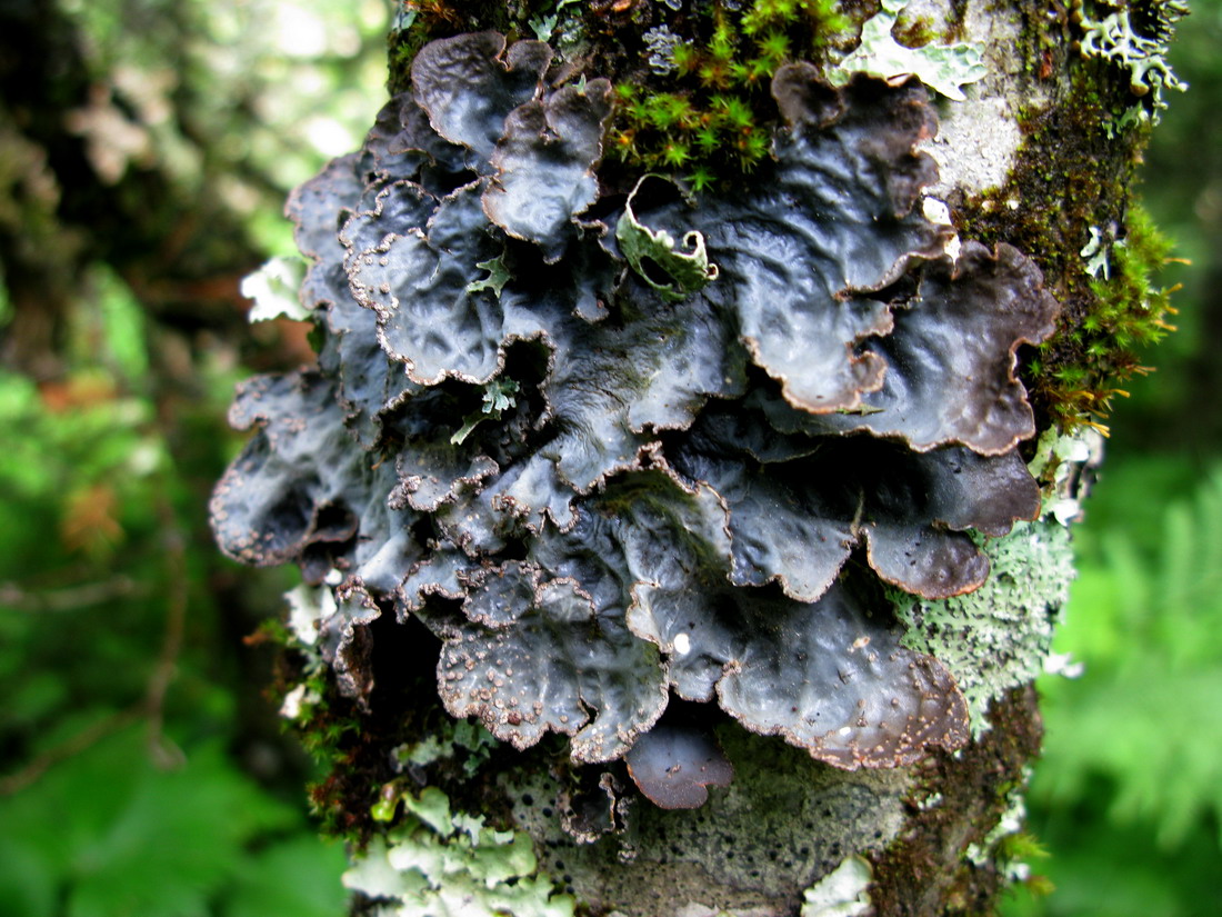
> Determine the physical width of the pale green crustose lichen at <998, 616>.
3.1 cm.
> What is the distance between the camera and the pale green crustose lichen at <998, 616>?
A) 17.2 cm
B) 29.5 cm
C) 10.1 cm
D) 50.4 cm
A
